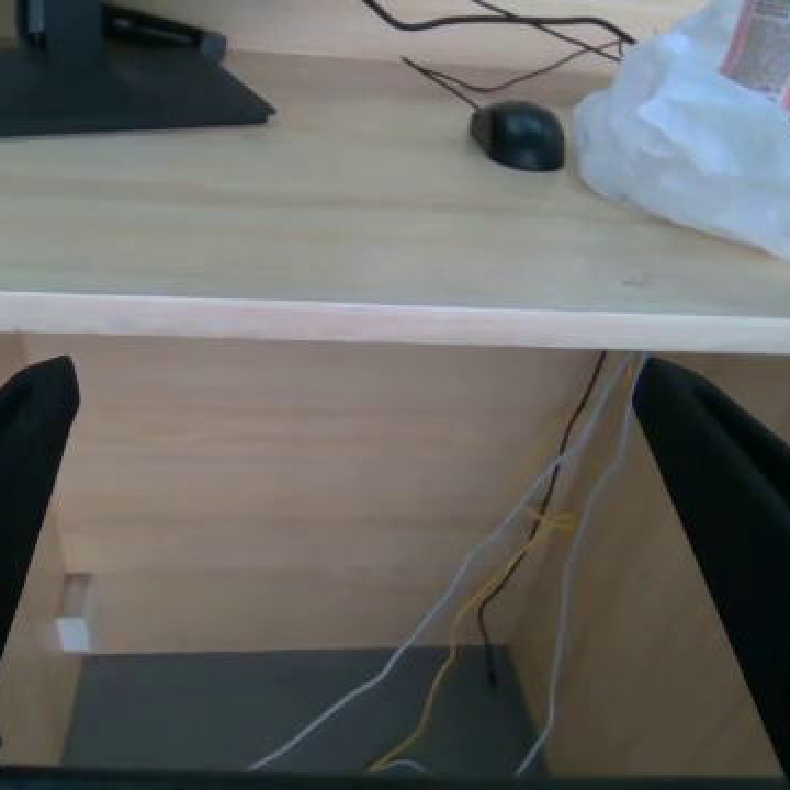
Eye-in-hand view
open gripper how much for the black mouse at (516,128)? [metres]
It's about 0.060 metres across.

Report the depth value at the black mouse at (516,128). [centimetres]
Estimated at 46.5 centimetres.

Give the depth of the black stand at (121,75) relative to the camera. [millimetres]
The camera is 502 millimetres from the black stand at (121,75).

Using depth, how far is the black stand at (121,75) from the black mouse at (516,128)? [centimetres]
~27.5 centimetres

